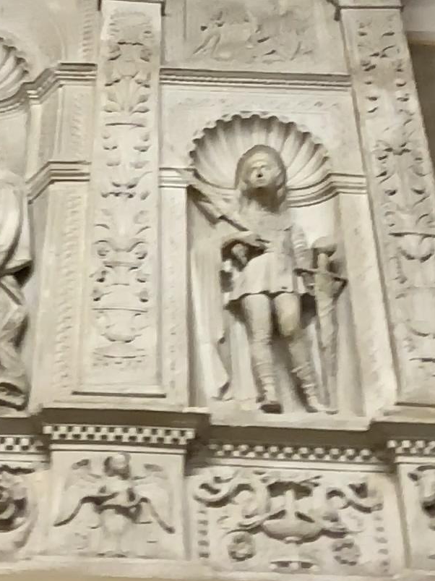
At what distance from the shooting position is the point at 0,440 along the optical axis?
194 cm

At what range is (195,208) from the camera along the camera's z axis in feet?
7.79

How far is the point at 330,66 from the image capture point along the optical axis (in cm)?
263

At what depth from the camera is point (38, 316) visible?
213 cm

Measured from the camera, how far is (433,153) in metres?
2.74

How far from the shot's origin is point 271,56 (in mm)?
2653

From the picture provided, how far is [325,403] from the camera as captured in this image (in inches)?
85.1

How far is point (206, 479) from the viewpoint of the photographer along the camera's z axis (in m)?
1.94

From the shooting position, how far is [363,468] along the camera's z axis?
198 centimetres
